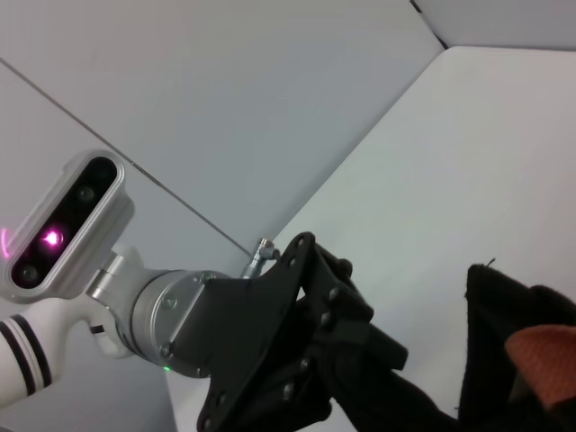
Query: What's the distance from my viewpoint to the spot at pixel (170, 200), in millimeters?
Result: Looks like 732 millimeters.
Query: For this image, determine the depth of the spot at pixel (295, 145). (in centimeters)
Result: The camera is 76.9 centimeters from the spot at pixel (295, 145).
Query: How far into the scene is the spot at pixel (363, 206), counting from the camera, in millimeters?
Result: It's roughly 659 millimeters from the lens.
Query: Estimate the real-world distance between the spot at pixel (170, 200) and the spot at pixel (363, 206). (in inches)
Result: About 10.2 inches.
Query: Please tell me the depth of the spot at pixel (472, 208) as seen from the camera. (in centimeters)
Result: Roughly 52.4 centimeters from the viewpoint.
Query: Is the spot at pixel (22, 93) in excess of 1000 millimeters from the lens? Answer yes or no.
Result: no
